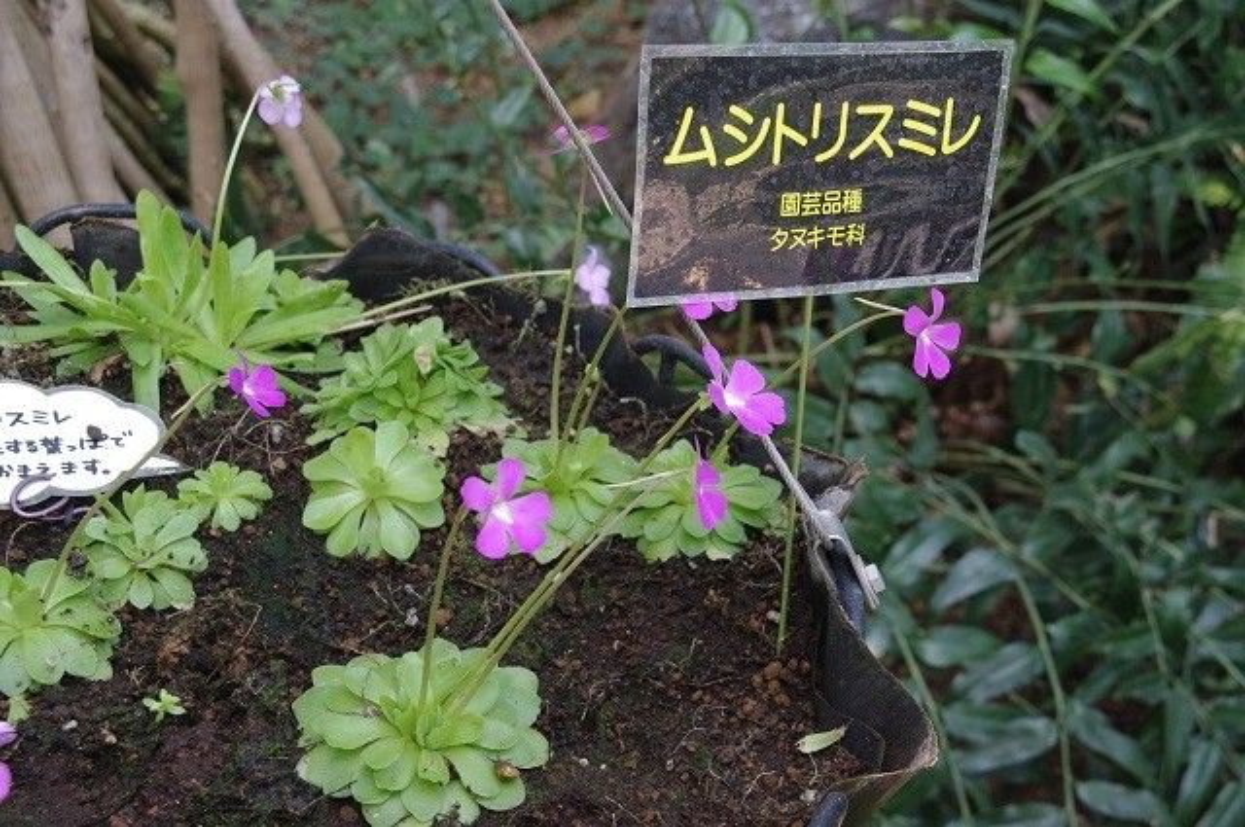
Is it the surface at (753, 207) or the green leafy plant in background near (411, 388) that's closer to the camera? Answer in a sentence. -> The surface at (753, 207) is in front.
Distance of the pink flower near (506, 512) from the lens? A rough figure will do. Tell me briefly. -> Close to 25 inches.
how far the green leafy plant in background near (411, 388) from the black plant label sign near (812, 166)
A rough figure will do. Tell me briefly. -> Close to 8 inches.
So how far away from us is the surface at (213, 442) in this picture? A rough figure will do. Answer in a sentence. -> That's 31 inches.
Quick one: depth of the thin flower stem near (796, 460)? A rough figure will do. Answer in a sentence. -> It's roughly 28 inches from the lens.
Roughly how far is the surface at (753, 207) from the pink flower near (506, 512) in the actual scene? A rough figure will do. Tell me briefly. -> Roughly 5 inches.
